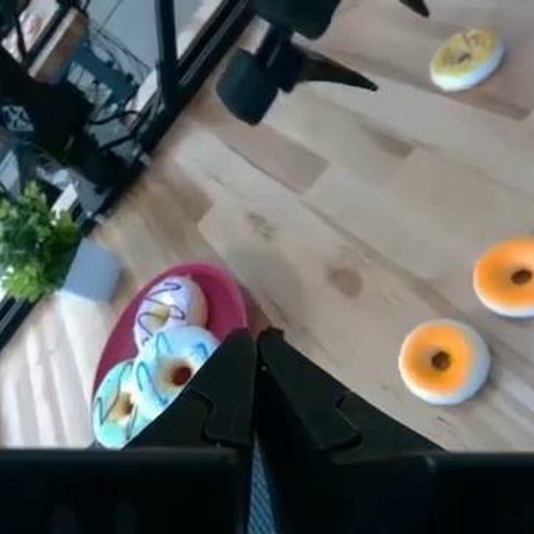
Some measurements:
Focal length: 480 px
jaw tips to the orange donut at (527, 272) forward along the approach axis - 16 cm
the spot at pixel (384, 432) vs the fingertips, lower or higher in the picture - lower
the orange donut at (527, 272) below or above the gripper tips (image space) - above
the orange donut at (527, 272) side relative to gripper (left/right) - right
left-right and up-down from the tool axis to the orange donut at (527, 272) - 17 cm right; 4 cm down
